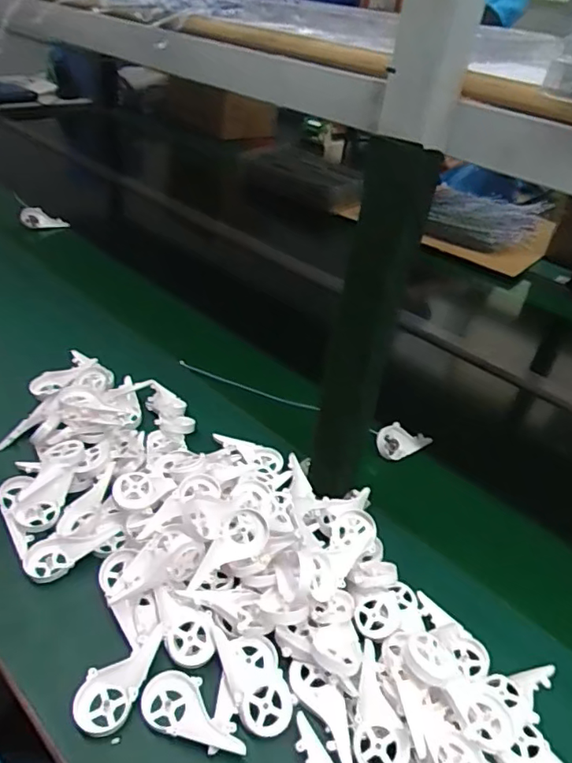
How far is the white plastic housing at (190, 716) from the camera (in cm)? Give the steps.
Opposite edges: (140, 708), (244, 744)
Actual size ~ 9.0 cm
Size in pixels = sqrt((244 - 140)**2 + (744 - 708)**2) = 110 px
Focal length ~ 530 px
Depth = focal length * actual size / size in pixels = 530 * 9.0 / 110 = 43.4 cm
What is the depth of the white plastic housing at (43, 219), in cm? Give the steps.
Opposite edges: (19, 220), (69, 224)
Actual size ~ 10.7 cm
Size in pixels = sqrt((69 - 19)**2 + (224 - 220)**2) = 50 px
Depth = focal length * actual size / size in pixels = 530 * 10.7 / 50 = 113.4 cm
